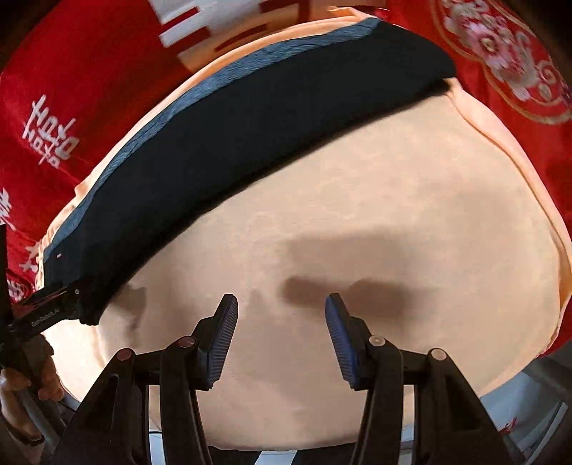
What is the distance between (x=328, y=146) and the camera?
18.0 cm

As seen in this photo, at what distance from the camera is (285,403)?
16.2 centimetres

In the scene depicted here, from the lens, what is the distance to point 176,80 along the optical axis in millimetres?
227

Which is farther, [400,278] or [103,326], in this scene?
[103,326]

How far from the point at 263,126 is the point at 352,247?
128 millimetres

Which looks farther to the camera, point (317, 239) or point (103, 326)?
point (103, 326)

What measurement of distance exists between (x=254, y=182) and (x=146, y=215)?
0.122 m

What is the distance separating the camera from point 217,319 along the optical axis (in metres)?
0.097

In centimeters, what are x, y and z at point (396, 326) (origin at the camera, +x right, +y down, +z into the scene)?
(8.9, 6.5, 14.6)

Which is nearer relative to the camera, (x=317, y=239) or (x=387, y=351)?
(x=387, y=351)

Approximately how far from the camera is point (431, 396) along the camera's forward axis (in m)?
0.046

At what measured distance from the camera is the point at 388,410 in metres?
0.042

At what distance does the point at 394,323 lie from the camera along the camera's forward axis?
146 millimetres

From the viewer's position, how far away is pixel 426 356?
6.6 cm

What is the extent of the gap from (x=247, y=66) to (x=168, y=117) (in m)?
0.107

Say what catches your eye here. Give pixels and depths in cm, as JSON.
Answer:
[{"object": "peach cloth", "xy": [375, 222], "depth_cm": 16.3}]

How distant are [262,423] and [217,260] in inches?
6.73

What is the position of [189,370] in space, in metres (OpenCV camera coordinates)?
(-0.033, 0.046, 0.065)
